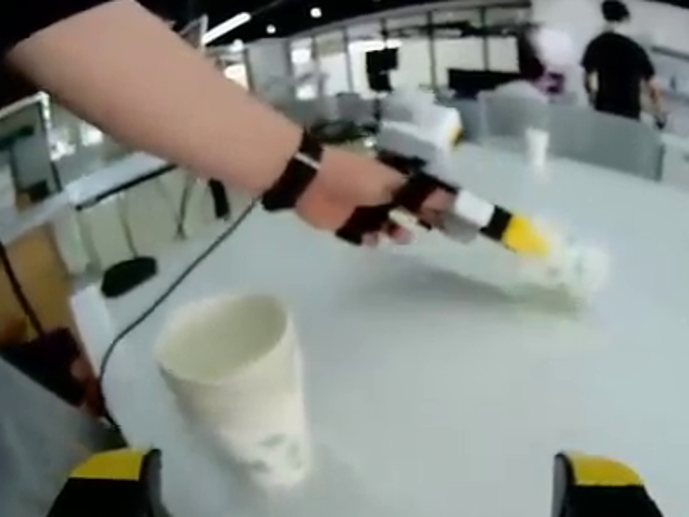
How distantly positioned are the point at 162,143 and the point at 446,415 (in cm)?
27.5

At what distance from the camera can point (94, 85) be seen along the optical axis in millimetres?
179

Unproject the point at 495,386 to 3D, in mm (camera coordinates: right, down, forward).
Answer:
(116, 96, 253)

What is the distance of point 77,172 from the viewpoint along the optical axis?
167.92 inches

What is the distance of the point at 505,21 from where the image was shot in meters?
4.10

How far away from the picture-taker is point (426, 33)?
190.02 inches

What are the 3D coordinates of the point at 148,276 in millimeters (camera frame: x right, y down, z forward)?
(-294, 22, 496)

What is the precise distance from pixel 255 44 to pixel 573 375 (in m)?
6.03

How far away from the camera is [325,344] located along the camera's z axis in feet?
1.07

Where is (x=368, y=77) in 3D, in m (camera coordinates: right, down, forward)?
(0.303, -2.402, 4.440)

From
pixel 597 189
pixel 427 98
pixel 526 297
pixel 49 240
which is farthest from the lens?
pixel 49 240

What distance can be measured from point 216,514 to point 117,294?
0.39 metres

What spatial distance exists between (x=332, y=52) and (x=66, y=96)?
5.91 metres

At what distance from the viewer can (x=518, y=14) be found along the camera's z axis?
393.7cm

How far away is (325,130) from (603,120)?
4662 mm

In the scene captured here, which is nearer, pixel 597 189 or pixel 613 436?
pixel 613 436

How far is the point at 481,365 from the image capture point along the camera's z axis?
0.903ft

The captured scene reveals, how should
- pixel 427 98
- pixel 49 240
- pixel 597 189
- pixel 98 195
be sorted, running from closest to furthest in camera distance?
pixel 427 98, pixel 98 195, pixel 597 189, pixel 49 240

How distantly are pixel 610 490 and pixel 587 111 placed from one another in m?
1.17

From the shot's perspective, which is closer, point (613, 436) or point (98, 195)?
point (613, 436)

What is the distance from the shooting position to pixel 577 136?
92.3 centimetres

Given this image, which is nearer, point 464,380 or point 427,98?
point 464,380

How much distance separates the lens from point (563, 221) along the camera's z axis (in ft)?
1.73
